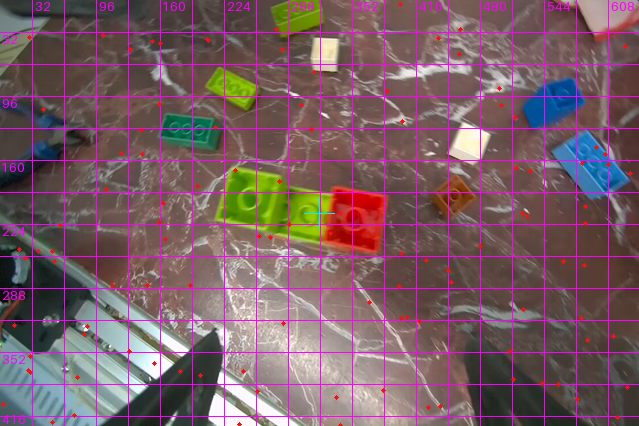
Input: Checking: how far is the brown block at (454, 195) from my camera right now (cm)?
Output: The brown block at (454, 195) sits about 27.2 centimeters away.
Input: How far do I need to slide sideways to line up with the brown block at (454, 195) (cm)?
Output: Should be 12.3 centimeters right.
